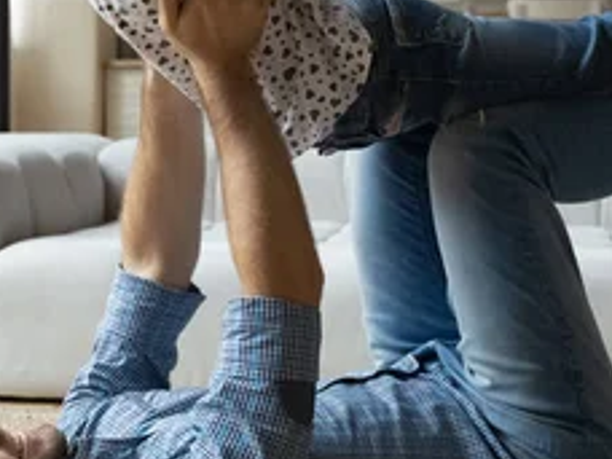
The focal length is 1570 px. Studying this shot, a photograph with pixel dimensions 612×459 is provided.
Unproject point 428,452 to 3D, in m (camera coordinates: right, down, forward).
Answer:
(0.14, 0.25, 1.81)

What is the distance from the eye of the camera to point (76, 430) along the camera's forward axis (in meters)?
1.78

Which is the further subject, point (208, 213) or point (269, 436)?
point (208, 213)

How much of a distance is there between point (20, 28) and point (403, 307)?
7.32m

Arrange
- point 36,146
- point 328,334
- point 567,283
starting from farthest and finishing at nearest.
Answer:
point 36,146 > point 328,334 > point 567,283

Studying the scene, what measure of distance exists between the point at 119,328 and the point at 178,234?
0.14m

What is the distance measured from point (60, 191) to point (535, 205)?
6.24 ft

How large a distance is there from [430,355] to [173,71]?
499 mm

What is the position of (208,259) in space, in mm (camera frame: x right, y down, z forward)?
(-192, 58, 3072)

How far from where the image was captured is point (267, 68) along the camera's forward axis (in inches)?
73.9

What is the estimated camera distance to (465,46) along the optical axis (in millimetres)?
1985

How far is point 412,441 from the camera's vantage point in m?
1.81

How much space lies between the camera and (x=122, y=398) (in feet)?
5.96

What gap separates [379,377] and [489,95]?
0.38 m

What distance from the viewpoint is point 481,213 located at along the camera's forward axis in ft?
6.12

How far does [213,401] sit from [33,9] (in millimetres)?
7647

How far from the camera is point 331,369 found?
3.02 m

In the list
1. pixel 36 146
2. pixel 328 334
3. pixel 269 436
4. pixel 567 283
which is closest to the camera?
pixel 269 436

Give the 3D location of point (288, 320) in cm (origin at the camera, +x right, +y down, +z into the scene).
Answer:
(-2, 9, 164)

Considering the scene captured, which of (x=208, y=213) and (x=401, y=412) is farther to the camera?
(x=208, y=213)

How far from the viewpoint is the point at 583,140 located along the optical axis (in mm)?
2011

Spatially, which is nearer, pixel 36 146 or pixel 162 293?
pixel 162 293

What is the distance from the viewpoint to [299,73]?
74.3 inches
